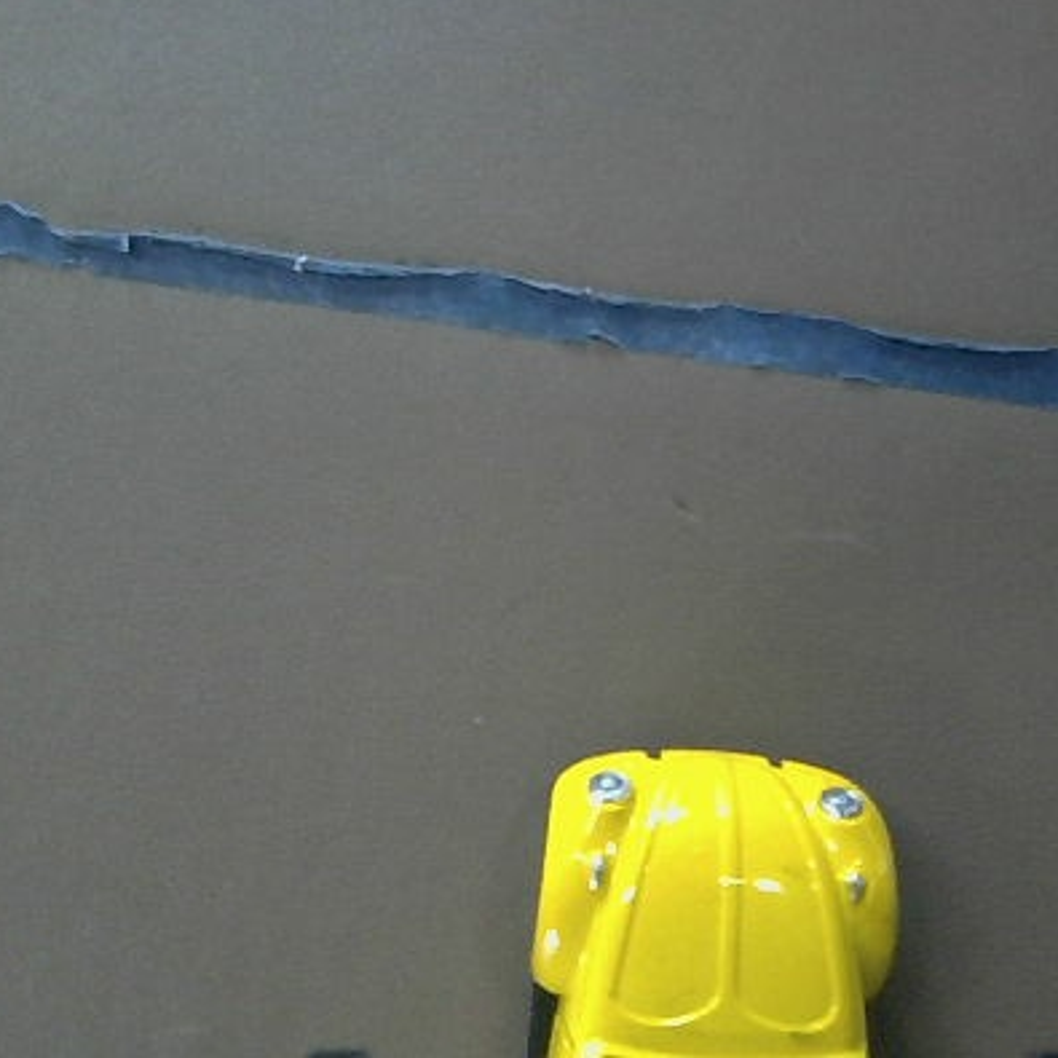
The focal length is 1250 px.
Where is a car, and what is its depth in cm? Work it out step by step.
Location: (719, 903)
Edges: (539, 903), (895, 903)
Size in pixels = 895 - 539 = 356 px
Physical size ≈ 4.6 cm
Distance = focal length * physical size / size in pixels = 1250 * 4.6 / 356 = 16.2 cm
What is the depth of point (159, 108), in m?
0.20
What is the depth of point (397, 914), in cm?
17.9
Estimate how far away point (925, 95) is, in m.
0.20
